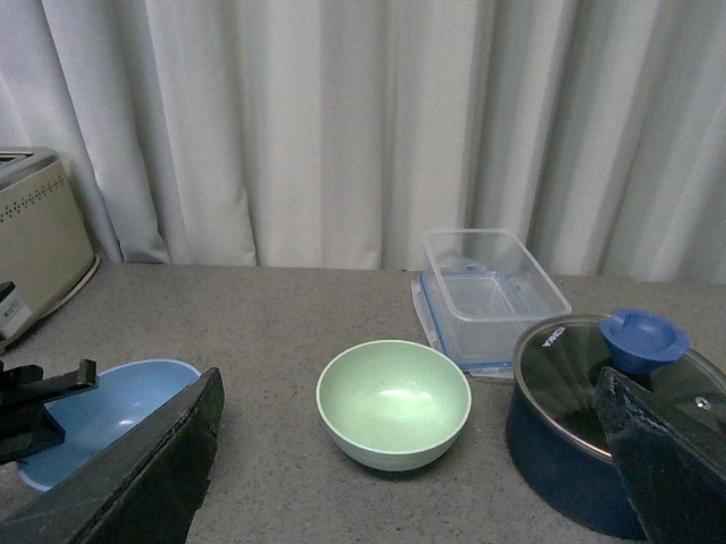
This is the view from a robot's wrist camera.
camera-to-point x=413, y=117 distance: 58.8 cm
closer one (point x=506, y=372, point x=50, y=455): point x=50, y=455
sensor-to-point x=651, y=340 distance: 33.8 cm
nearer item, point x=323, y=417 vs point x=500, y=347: point x=323, y=417
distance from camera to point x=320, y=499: 37.2 cm
